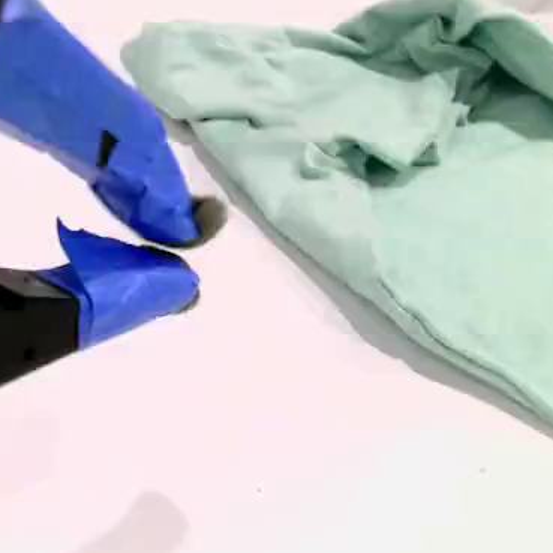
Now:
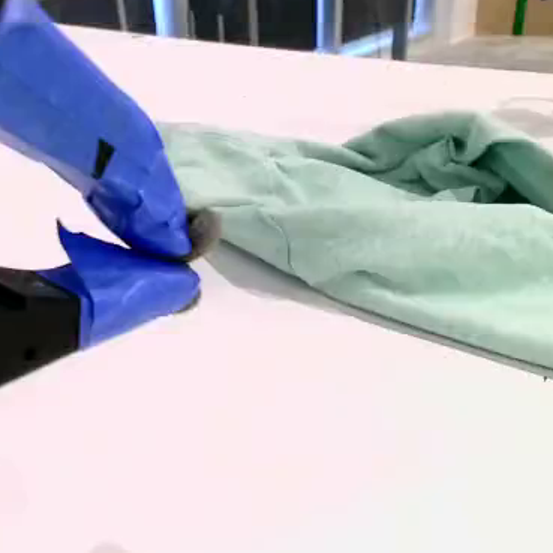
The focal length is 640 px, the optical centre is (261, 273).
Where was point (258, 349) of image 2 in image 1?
[256, 285]
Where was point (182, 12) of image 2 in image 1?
out of view
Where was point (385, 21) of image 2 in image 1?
out of view
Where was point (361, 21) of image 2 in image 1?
out of view
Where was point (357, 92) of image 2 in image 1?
out of view
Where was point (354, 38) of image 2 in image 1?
out of view
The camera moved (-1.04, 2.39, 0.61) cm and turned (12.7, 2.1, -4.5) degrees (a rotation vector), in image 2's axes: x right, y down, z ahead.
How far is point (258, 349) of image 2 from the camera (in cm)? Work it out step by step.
Same point in image 1: (256, 285)
Lens distortion: too large to triangulate
Depth by eye ≈ 19.8 cm
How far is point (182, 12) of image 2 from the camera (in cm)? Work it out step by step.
Same point in image 1: out of view, so can't triangulate
Depth by eye ≈ 222.8 cm
